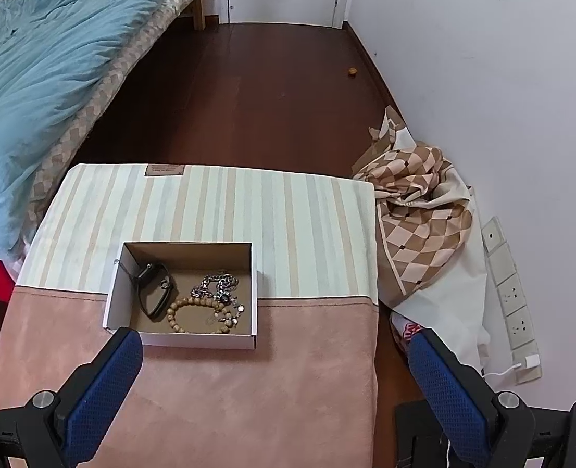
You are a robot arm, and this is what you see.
Of point column 285, row 414 and point column 55, row 234, the one with the larger depth is point column 55, row 234.
Of point column 256, row 127 and the box at column 181, row 341, the shallower in depth is the box at column 181, row 341.
The distance between the lens and point column 262, row 234 is 49 cm.
